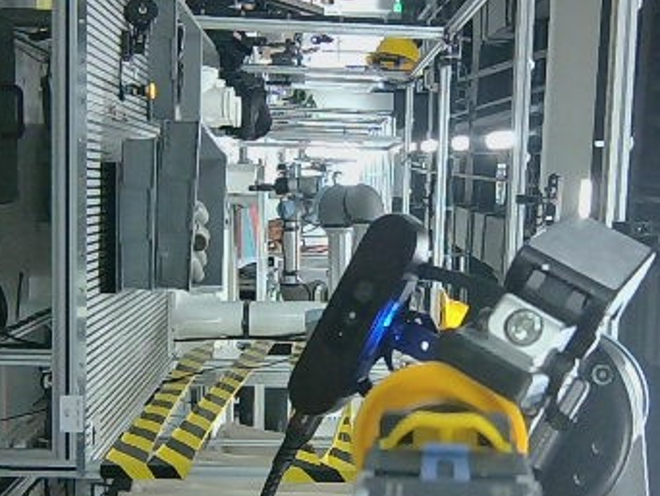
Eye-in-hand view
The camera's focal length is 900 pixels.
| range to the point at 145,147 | 79.7 inches |
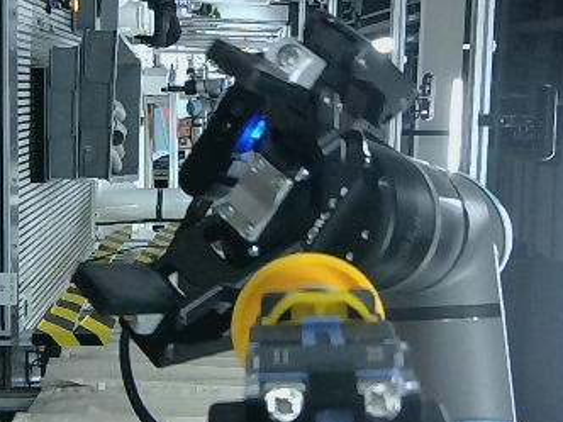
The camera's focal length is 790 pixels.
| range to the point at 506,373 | 18.2 inches |
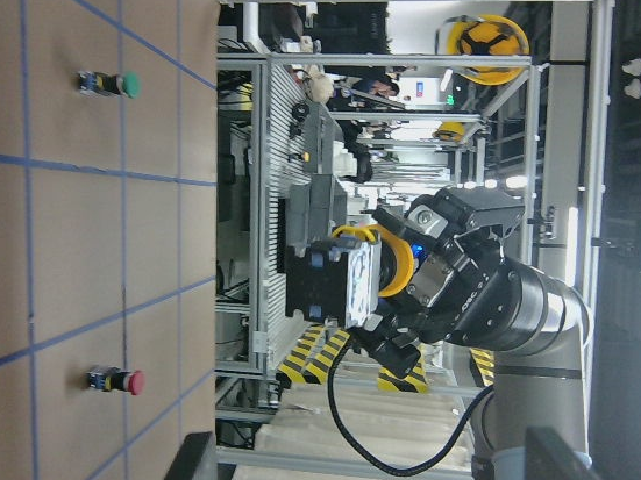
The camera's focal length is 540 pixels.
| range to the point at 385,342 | 15.7 inches |
